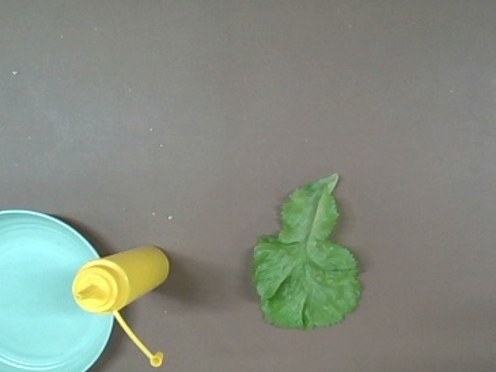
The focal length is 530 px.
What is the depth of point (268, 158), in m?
0.561
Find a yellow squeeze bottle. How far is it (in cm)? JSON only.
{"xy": [108, 284], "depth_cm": 42.5}
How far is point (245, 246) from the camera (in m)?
0.573
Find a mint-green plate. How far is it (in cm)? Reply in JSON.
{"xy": [11, 322], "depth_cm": 58.2}
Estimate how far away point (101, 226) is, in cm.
57.3
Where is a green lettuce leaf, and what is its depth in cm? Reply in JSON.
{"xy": [307, 281], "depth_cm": 56.6}
